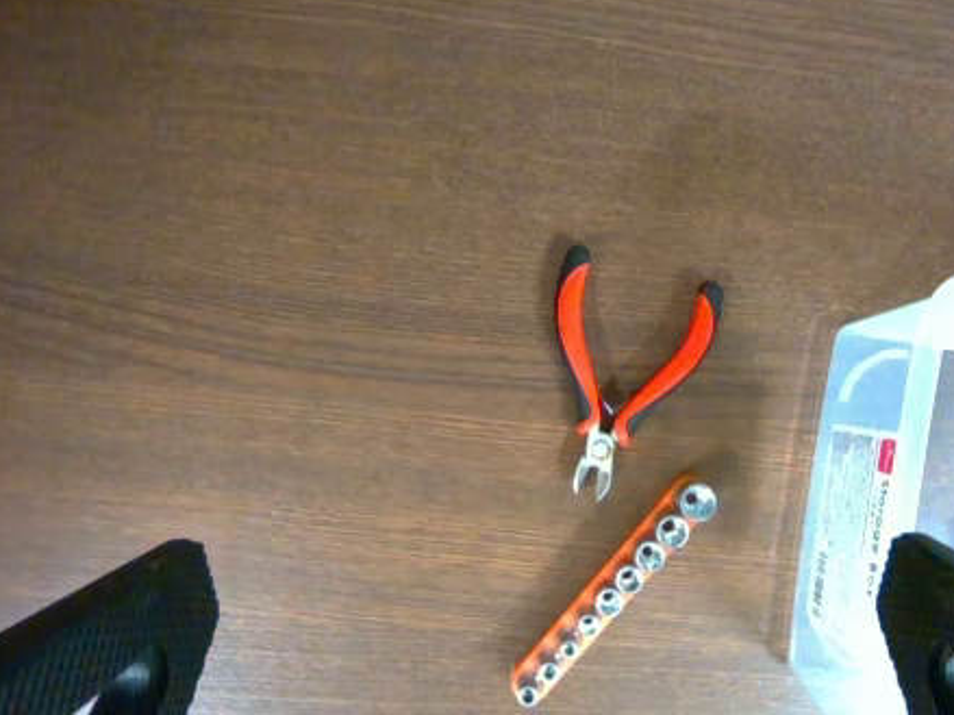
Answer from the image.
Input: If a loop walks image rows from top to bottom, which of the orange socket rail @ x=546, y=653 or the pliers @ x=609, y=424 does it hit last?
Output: the orange socket rail
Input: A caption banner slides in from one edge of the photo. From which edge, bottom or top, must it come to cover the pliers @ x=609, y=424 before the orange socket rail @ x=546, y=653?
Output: top
